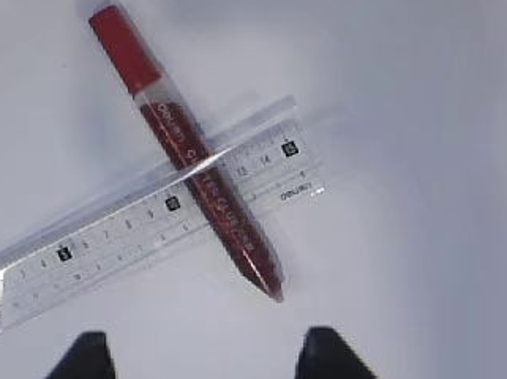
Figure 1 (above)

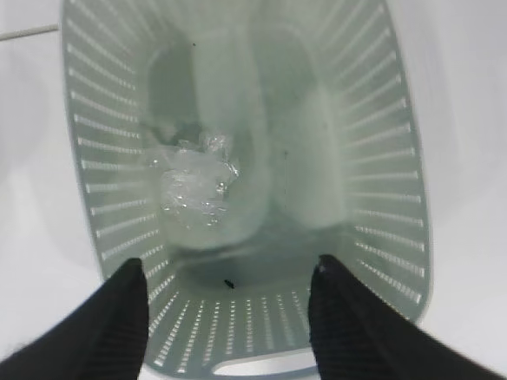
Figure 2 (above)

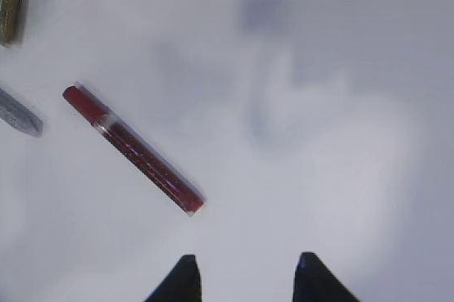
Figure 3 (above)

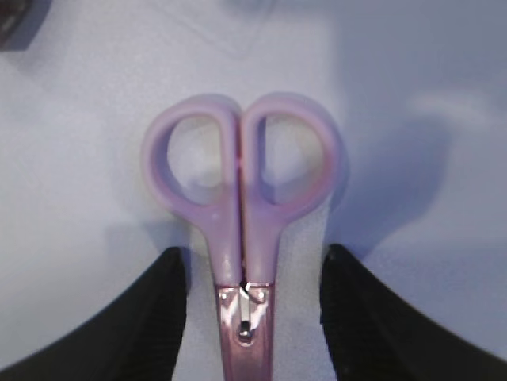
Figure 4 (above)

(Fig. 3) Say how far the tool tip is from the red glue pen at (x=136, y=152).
About 195 millimeters.
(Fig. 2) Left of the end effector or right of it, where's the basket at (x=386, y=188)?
Right.
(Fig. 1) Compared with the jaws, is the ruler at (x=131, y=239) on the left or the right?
Left.
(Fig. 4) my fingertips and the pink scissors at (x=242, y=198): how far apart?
About 22 millimeters.
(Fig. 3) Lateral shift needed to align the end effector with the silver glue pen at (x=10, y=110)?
181 millimeters left.
